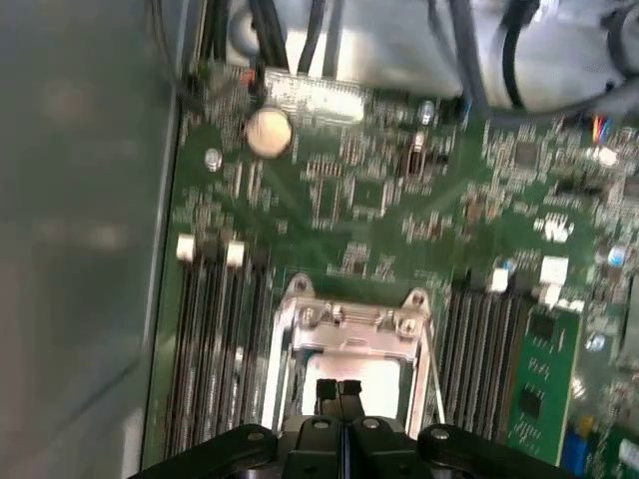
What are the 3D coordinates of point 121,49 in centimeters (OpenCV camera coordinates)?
(-5.9, -5.9, 11.9)

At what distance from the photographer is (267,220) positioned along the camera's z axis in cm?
18.2

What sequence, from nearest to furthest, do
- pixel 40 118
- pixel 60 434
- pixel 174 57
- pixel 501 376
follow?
pixel 40 118
pixel 60 434
pixel 174 57
pixel 501 376

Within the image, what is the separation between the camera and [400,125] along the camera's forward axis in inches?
7.27

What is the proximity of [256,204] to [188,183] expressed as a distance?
32 mm

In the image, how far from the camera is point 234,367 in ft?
0.595

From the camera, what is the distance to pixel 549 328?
17.0cm

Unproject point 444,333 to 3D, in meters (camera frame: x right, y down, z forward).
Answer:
(0.061, 0.043, 0.188)

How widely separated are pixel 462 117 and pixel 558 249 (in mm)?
80

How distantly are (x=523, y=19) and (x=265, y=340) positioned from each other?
7.78 inches

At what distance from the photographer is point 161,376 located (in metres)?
0.180

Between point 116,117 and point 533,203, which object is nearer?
point 116,117

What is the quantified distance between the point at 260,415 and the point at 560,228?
0.557 feet

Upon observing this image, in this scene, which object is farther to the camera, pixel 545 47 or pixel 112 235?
pixel 545 47

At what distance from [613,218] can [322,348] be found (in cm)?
15.6

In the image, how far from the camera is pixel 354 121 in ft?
0.601

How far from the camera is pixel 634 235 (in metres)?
0.195

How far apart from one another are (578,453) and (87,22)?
0.255m

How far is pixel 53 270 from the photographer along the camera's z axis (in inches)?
3.89

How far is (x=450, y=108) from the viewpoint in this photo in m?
0.182

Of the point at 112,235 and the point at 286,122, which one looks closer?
the point at 112,235

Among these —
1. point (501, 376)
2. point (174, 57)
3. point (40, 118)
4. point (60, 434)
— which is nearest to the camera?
point (40, 118)

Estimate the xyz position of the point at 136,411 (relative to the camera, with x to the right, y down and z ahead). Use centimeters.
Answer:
(-7.9, 7.3, 17.1)
